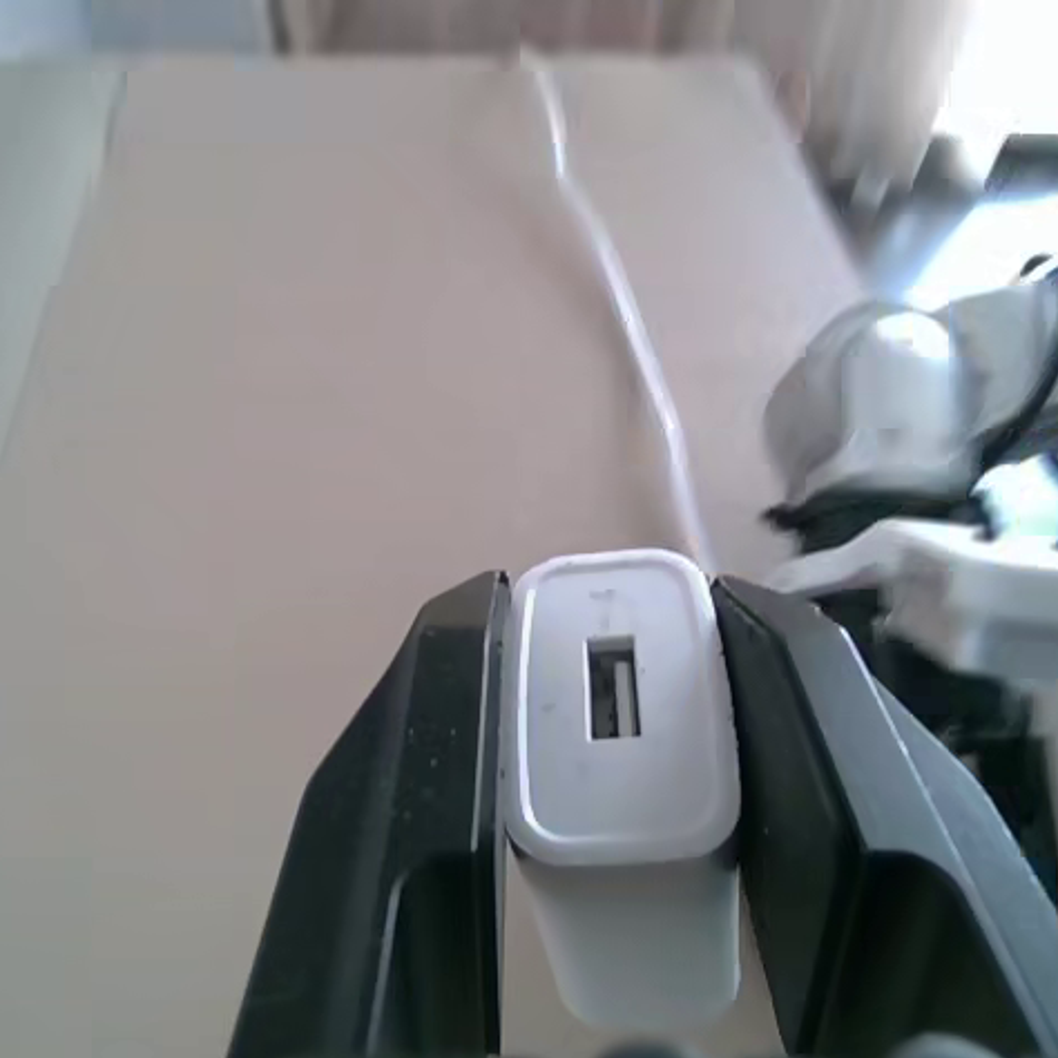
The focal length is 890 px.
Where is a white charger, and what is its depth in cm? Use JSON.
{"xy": [621, 753], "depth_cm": 7.7}
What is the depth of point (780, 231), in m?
0.479
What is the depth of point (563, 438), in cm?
37.8
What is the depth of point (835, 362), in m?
0.268
